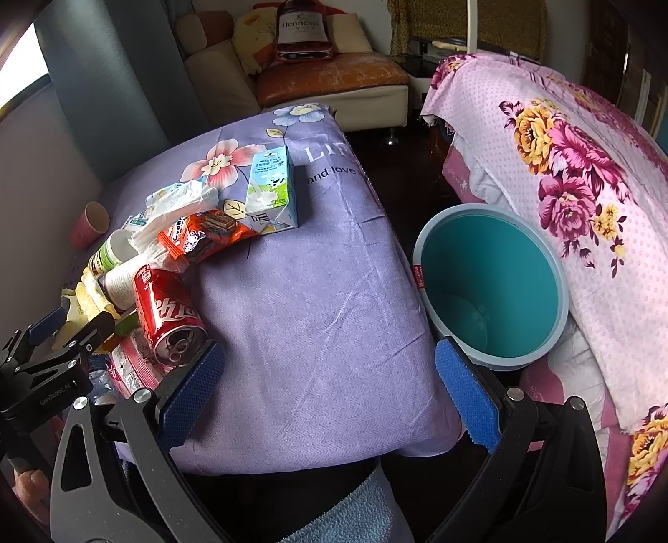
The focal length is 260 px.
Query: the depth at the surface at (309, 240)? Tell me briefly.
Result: In camera coordinates, the surface at (309, 240) has a depth of 261 millimetres.
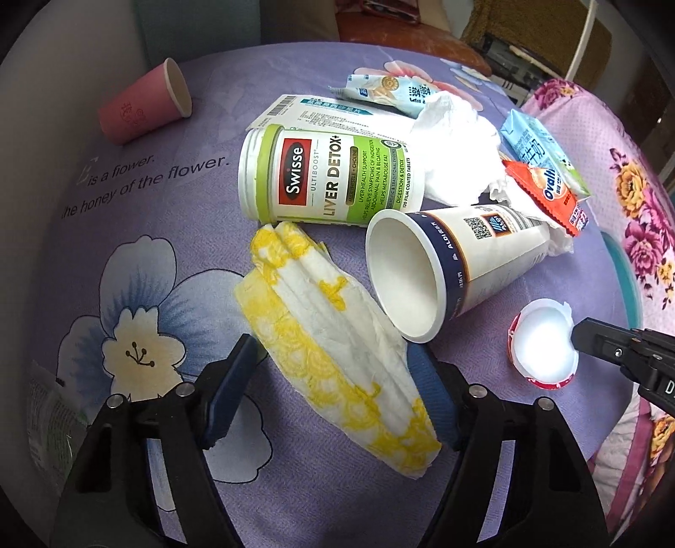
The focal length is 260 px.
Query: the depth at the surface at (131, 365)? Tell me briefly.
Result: In camera coordinates, the surface at (131, 365) has a depth of 109 millimetres.
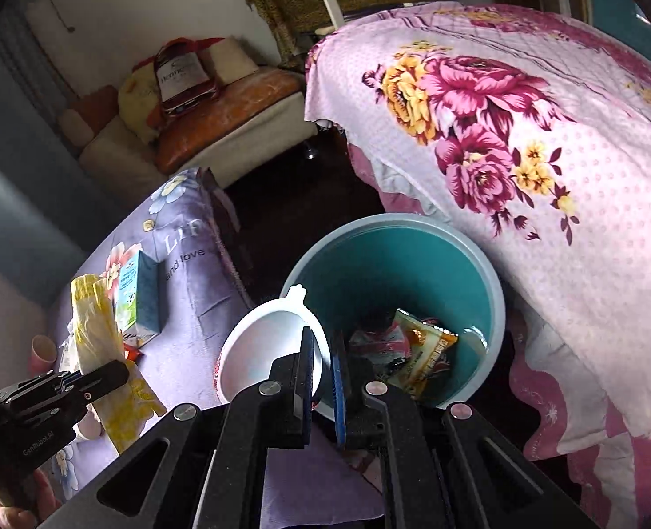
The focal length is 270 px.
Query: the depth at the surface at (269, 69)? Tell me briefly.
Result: In camera coordinates, the surface at (269, 69) has a depth of 995 millimetres.
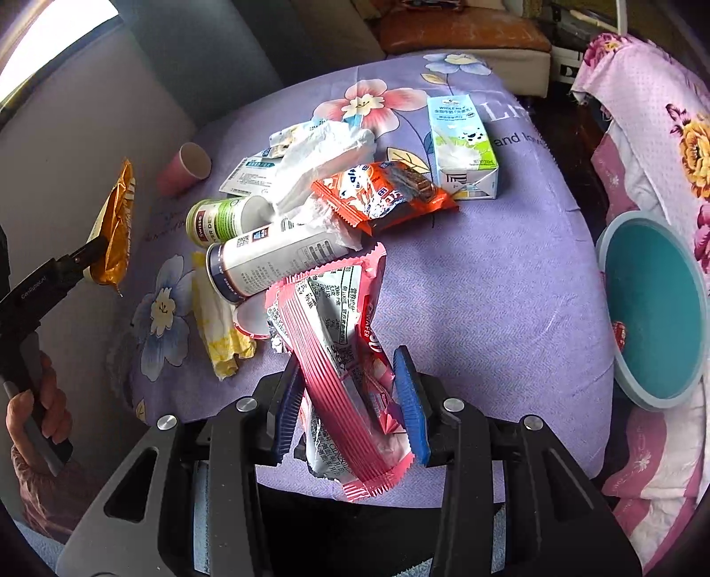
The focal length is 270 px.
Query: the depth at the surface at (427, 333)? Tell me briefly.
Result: In camera coordinates, the surface at (427, 333) has a depth of 177 millimetres.
